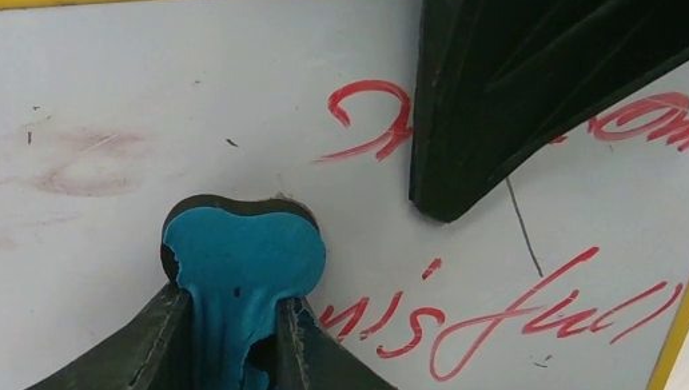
what depth is pixel (x=214, y=367) at
A rough figure will do. Answer: Pixel (x=214, y=367) sits about 0.13 m away.
what depth is the blue-and-black eraser at pixel (x=241, y=250) at
A rough figure will do. Answer: The blue-and-black eraser at pixel (x=241, y=250) sits about 0.12 m away.
what depth is pixel (x=582, y=132) at
A rough figure will do. Answer: Pixel (x=582, y=132) sits about 0.15 m away.
what depth is pixel (x=255, y=70) at
A rough figure will do. Answer: Pixel (x=255, y=70) sits about 0.13 m away.
